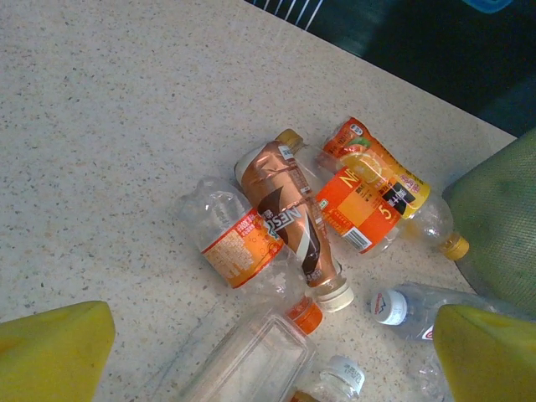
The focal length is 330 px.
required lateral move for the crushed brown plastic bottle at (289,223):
right
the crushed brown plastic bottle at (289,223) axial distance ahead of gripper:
18 centimetres
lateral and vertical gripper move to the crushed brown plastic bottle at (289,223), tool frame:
1 centimetre right, then 8 centimetres down
